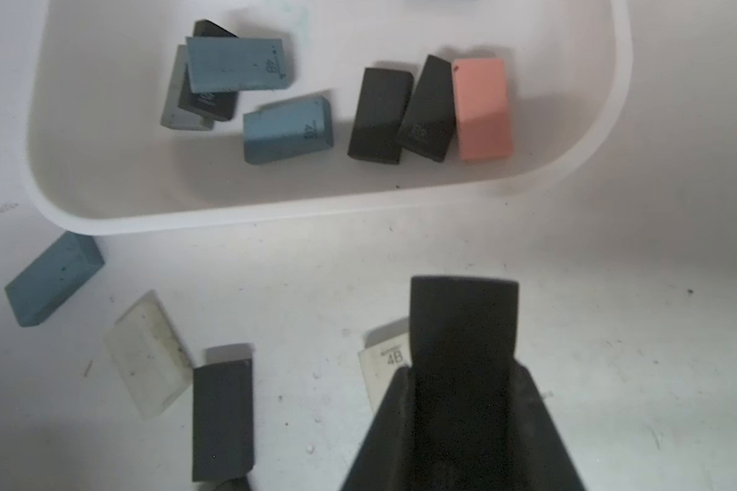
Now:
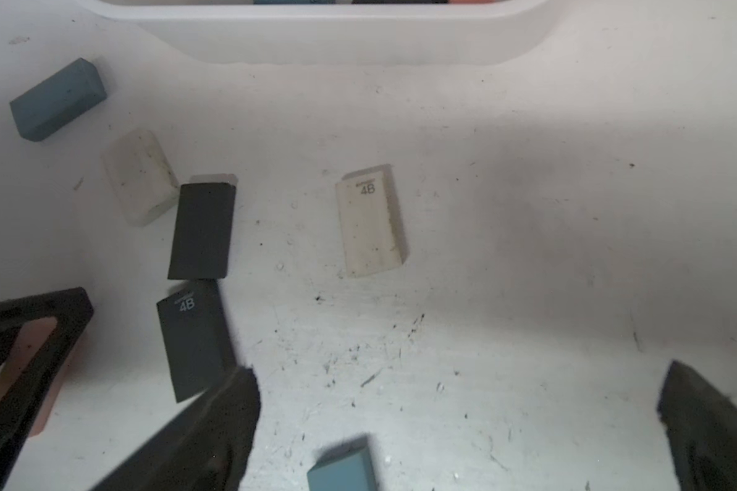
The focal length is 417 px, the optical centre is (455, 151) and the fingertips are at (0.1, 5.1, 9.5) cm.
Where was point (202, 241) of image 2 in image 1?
[223, 436]
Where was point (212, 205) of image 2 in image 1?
[228, 392]
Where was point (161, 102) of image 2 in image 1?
[162, 263]
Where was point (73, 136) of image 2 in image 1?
[75, 313]
